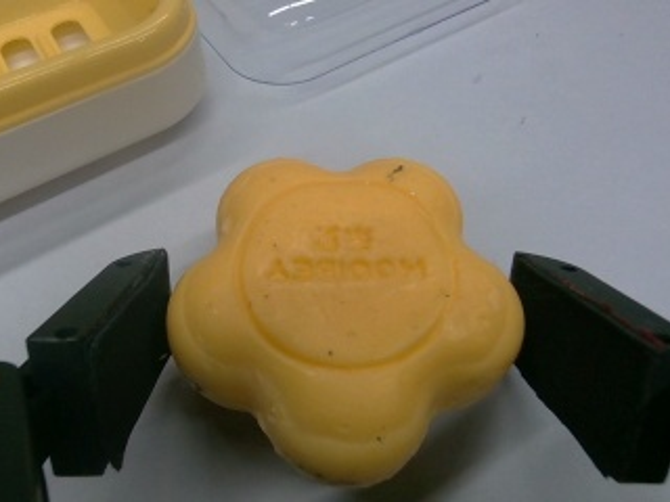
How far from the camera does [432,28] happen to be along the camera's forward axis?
172mm

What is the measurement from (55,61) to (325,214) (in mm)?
74

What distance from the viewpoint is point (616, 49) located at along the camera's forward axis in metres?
0.170

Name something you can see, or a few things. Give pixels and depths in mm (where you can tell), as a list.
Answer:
- yellow soap dish (7, 93): 95 mm
- clear lid (342, 32)
- yellow flower-shaped soap (346, 318): 74 mm

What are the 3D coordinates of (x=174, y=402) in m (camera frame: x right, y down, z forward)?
(-0.036, 0.034, 0.099)

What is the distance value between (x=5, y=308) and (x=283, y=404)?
0.274 ft

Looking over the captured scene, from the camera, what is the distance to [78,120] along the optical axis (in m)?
0.108

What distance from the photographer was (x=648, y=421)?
6.7 centimetres

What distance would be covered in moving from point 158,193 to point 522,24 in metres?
0.146

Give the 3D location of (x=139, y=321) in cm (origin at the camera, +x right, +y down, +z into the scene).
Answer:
(-3.3, 1.2, 7.4)

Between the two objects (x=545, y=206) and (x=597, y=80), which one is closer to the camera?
(x=545, y=206)

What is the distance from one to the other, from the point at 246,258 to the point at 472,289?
39 mm

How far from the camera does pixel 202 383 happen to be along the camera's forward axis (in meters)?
0.077

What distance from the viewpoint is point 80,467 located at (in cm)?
6.3

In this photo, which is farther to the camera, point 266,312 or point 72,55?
point 72,55

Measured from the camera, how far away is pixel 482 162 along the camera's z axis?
0.458ft

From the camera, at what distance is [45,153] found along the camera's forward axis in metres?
0.109

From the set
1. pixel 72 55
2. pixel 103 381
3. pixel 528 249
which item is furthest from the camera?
pixel 528 249
